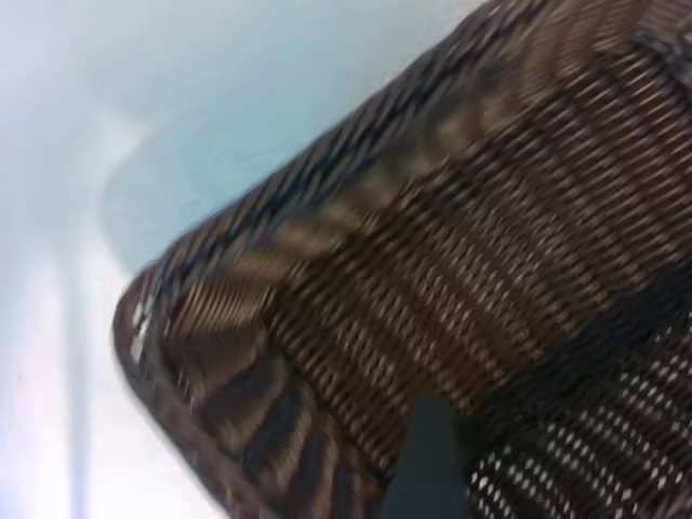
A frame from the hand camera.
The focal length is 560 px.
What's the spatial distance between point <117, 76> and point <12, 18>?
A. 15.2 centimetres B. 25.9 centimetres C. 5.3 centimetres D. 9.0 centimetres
C
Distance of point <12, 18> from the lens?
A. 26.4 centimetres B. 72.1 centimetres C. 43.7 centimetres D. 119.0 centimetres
A
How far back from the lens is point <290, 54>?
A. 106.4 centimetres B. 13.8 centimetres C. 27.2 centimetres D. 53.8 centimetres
C
